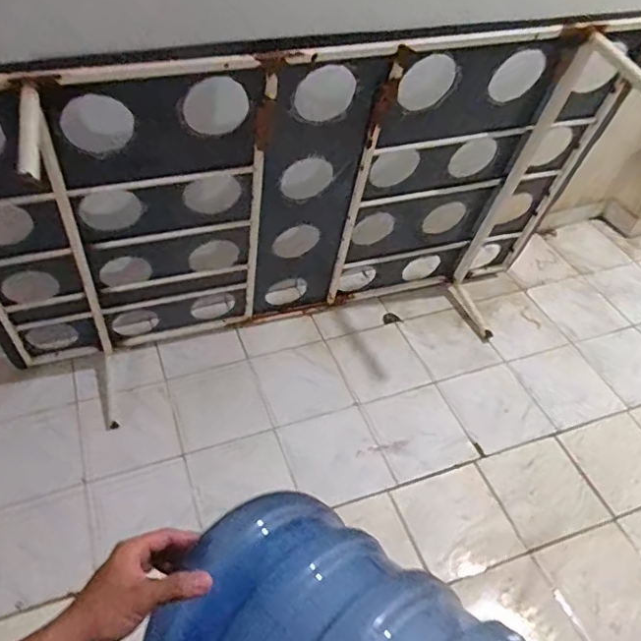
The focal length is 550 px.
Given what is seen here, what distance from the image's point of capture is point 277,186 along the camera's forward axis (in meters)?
1.520

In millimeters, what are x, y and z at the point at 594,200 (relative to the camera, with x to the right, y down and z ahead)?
(1161, -519, 2427)

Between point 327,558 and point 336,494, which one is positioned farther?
point 336,494

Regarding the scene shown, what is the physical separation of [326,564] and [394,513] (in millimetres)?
1177

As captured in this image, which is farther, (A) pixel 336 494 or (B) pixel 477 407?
(B) pixel 477 407

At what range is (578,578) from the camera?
1559mm

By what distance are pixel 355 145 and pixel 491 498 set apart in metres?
1.079

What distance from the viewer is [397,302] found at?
6.956 ft

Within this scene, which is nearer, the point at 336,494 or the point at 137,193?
the point at 137,193

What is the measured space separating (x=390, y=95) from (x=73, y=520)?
1439mm

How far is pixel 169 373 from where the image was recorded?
6.043 feet

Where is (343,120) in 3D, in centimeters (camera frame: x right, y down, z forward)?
(5.8, -52.4, 142.0)

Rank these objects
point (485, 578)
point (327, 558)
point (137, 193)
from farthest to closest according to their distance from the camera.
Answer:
1. point (485, 578)
2. point (137, 193)
3. point (327, 558)

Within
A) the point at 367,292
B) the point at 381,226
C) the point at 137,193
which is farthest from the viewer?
the point at 367,292

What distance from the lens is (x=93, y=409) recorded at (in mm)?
1696

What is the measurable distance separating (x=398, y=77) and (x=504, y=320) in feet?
3.709

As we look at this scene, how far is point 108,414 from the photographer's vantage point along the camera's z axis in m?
1.684

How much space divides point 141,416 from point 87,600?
126.1 centimetres

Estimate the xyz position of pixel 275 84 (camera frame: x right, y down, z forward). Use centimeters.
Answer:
(-10.4, -54.4, 123.1)

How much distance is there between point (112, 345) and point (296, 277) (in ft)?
2.179

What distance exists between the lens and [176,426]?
5.662ft

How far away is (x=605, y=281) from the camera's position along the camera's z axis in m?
2.286

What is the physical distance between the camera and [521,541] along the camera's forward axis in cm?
159.2
